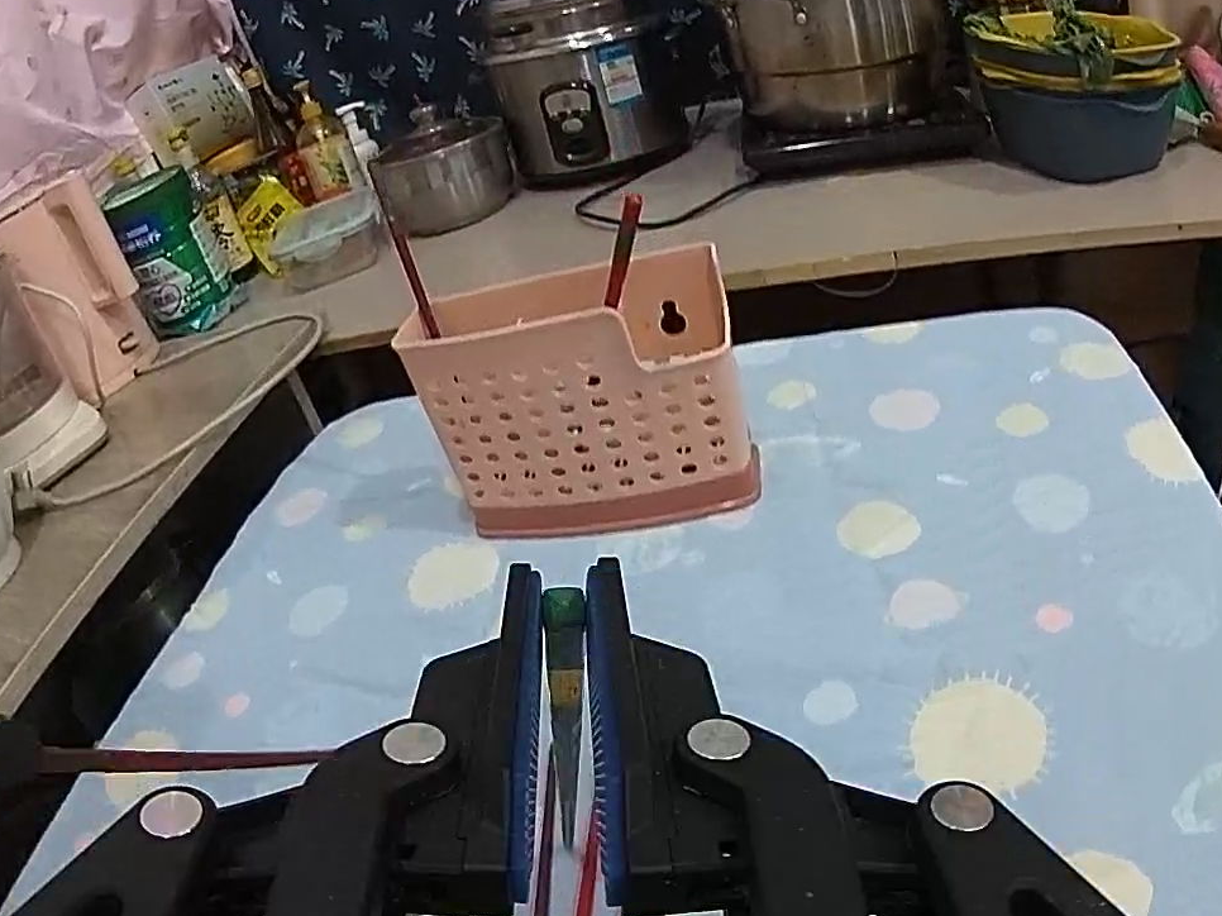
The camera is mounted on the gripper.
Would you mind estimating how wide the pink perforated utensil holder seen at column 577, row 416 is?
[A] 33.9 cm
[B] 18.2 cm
B

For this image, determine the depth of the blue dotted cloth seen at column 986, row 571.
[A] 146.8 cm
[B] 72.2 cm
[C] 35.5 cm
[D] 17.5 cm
C

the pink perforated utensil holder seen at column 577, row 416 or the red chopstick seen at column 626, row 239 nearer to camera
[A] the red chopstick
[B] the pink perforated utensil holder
A

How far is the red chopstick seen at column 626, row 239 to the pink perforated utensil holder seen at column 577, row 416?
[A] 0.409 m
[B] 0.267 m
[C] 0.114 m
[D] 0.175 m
C

